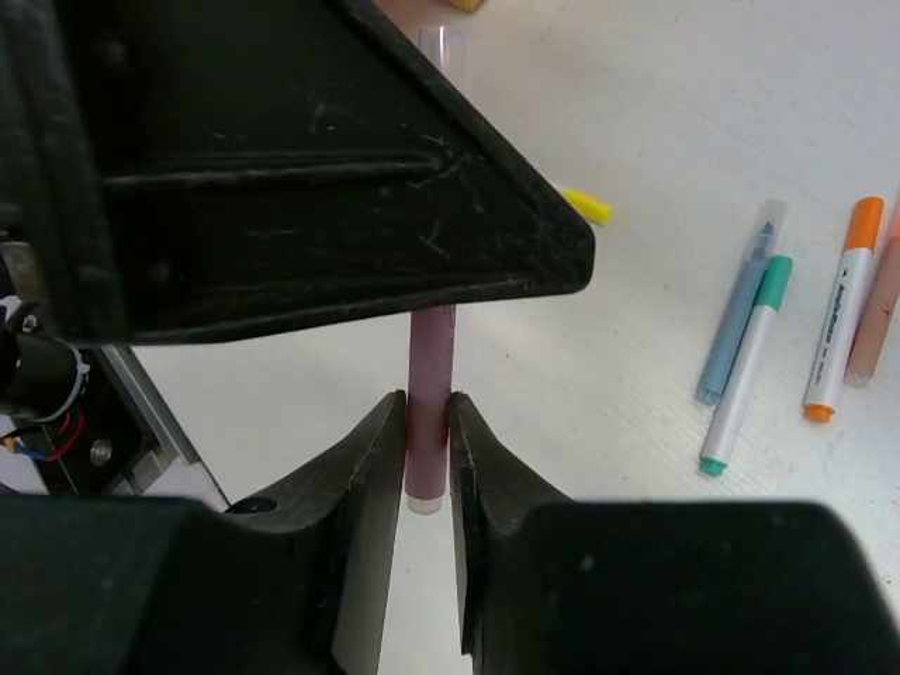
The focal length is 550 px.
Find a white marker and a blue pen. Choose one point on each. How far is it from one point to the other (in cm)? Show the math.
White marker: pixel (848, 296), depth ≈ 27.7 cm
Blue pen: pixel (774, 211), depth ≈ 30.5 cm
Gap in the image plane ≈ 5.4 cm
Depth gap = 30.5 - 27.7 = 2.8 cm
Straight-line distance = sqrt(gap in the image plane^2 + depth gap^2) = sqrt(5.4^2 + 2.8^2) = 6.1 cm
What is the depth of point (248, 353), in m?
0.398
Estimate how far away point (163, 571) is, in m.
0.031
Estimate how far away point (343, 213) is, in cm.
9.0
